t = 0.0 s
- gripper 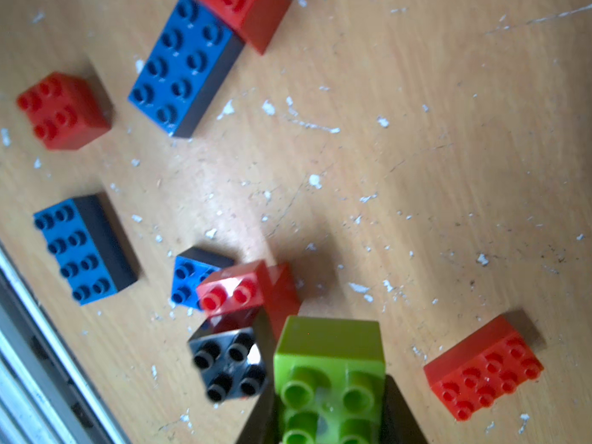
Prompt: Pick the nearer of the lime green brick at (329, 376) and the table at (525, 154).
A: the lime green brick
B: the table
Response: A

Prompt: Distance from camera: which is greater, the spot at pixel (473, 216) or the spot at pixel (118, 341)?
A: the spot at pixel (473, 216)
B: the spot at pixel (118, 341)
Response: B

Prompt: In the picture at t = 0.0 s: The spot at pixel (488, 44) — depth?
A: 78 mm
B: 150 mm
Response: B

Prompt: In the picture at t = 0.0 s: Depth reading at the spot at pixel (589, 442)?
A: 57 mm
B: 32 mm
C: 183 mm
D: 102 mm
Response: C

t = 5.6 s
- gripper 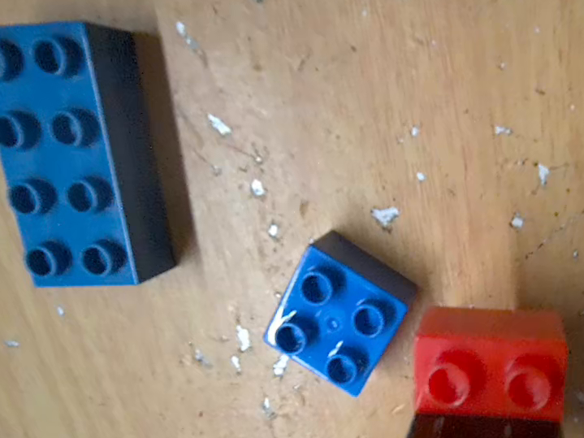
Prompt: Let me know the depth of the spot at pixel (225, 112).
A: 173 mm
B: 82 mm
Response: A

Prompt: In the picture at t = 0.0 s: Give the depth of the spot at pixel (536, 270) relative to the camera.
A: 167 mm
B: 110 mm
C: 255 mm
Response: A

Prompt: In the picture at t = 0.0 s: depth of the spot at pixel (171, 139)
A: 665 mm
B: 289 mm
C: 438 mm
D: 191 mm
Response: D

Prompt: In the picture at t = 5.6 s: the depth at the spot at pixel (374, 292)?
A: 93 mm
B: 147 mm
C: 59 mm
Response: B

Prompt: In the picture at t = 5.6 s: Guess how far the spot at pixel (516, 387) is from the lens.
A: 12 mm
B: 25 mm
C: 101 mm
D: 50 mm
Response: C

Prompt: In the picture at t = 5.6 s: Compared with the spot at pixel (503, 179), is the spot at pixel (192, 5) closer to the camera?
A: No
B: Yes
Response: A

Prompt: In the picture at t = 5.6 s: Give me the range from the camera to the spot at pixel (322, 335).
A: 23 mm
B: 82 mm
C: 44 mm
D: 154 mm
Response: D

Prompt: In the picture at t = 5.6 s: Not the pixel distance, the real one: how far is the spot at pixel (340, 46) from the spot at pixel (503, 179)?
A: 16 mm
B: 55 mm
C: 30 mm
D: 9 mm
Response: B

